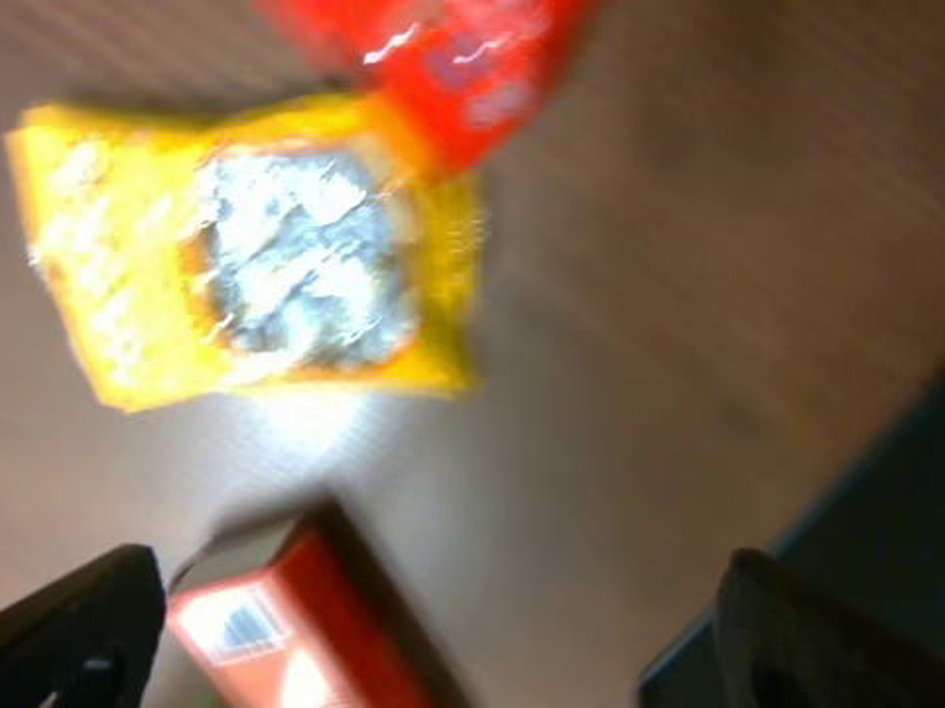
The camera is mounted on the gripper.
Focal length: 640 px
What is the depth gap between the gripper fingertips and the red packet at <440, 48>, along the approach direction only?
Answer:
5.3 in
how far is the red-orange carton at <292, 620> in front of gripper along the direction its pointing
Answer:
4.4 in
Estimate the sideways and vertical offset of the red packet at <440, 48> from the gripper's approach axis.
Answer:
right: 0.1 in, up: 2.8 in
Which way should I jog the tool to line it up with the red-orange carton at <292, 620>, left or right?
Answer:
left
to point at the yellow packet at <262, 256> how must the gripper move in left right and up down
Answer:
left: 2.3 in, up: 0.3 in
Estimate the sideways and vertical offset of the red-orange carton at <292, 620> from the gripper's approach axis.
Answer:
left: 2.2 in, down: 5.4 in
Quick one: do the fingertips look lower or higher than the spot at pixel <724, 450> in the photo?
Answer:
lower
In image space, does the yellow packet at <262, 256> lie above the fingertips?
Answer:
yes
